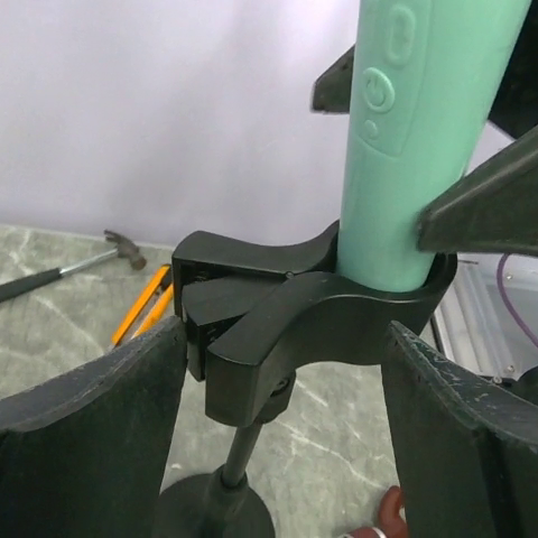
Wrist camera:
Input: How much more forward travel do the fingers need to be level with the green microphone? Tell me briefly.
Output: Something like 23 mm.
Input: so is the green microphone left of the tool tip or what
Answer yes or no.
Output: no
